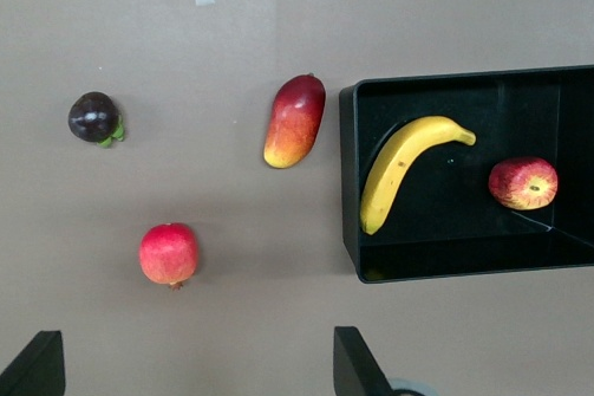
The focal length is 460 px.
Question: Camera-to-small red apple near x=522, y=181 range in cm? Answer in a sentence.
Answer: From the lens, the small red apple near x=522, y=181 is about 57.2 centimetres away.

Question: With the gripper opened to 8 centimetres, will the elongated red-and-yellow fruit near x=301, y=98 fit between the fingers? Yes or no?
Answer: yes

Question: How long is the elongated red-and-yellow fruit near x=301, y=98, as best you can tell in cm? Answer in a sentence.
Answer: Tip to tip, the elongated red-and-yellow fruit near x=301, y=98 measures about 11.7 centimetres.

